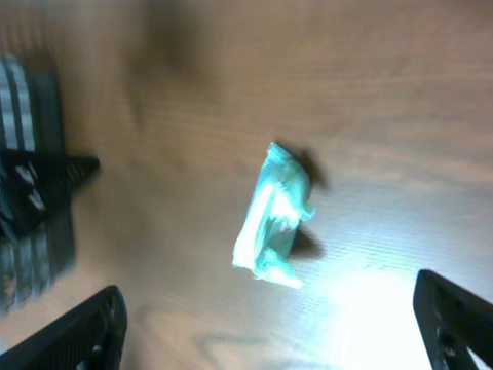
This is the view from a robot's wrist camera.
Do we move right or left to line up with the teal packet?
A) left B) right
=> B
